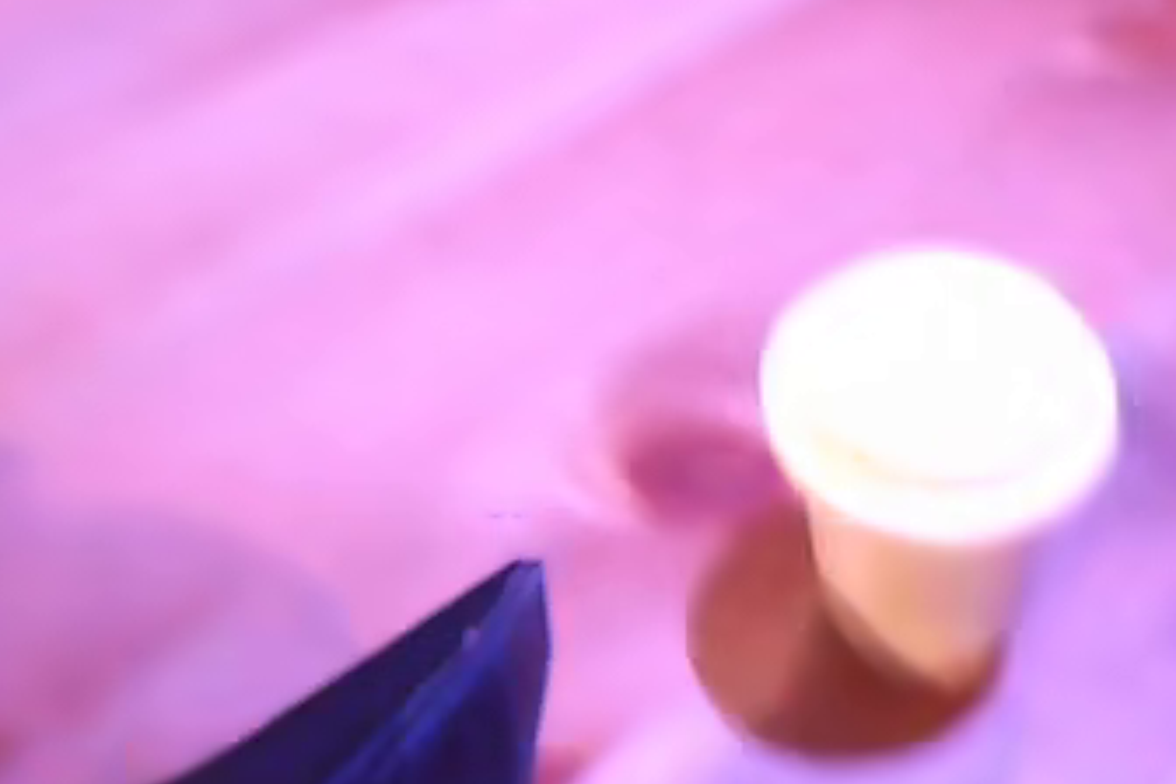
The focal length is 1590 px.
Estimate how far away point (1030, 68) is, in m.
0.267
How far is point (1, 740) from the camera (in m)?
0.178
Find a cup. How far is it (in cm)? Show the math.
Location: (932, 386)
Edges: (764, 355), (1054, 525)
Span in pixels = sqrt((1054 - 764)**2 + (525 - 355)**2) = 336 px
Real span ~ 3.4 cm
Distance = focal length * real span / span in pixels = 1590 * 3.4 / 336 = 16.1 cm
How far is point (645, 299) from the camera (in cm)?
22.8
